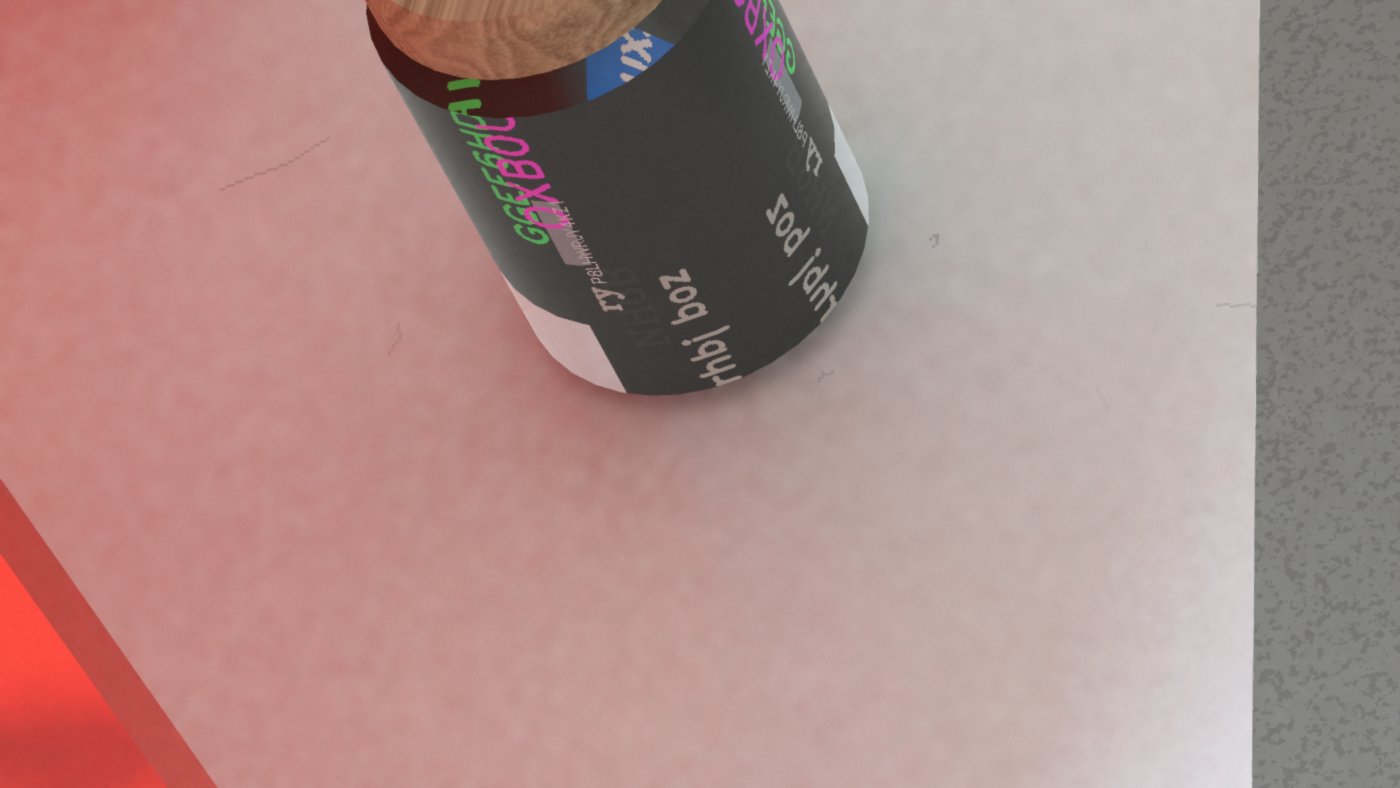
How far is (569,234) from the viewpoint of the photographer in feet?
3.452

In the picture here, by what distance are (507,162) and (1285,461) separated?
0.783m

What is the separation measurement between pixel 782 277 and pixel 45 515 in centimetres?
14.5

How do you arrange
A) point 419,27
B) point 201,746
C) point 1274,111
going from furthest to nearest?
point 1274,111
point 201,746
point 419,27

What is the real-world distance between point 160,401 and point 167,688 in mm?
62

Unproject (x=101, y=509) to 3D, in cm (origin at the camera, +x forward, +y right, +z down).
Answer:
(112.0, -10.6, 2.0)

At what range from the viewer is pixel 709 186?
1049mm

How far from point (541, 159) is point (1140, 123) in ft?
0.395

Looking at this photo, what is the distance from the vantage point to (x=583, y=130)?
1.029m

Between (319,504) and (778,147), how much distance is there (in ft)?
0.363

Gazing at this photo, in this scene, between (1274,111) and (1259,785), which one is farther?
(1274,111)

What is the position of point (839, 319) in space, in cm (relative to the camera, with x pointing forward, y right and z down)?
(109.4, 2.4, -1.3)

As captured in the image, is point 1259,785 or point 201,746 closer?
point 201,746

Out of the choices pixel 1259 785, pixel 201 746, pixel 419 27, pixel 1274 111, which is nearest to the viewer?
pixel 419 27

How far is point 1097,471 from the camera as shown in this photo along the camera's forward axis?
1059 mm

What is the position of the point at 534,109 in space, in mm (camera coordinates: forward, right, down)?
(1025, -27, -46)

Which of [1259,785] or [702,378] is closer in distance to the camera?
[702,378]

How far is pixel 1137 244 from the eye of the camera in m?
1.084

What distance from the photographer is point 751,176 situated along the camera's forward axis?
1055mm

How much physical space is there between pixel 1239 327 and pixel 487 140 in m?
0.133

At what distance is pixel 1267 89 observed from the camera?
187.2cm

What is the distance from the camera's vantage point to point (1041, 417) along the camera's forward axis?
106.9 centimetres

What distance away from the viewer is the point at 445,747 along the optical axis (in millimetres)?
1068
